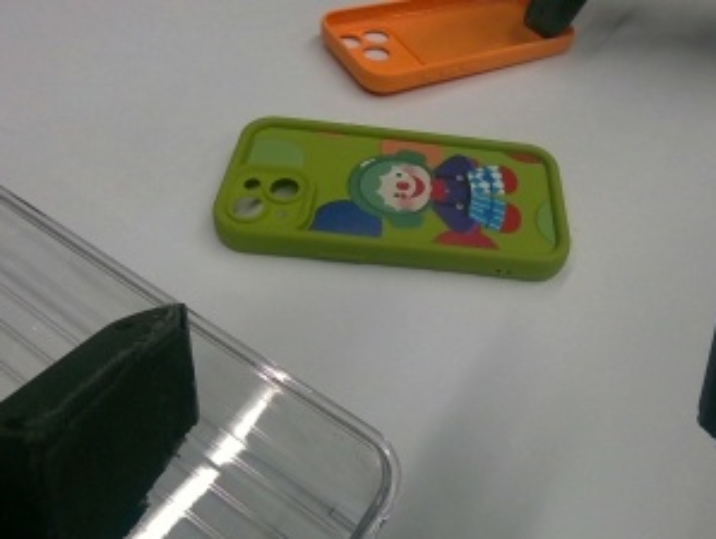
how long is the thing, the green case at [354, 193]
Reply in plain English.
It comes to about 0.150 meters.

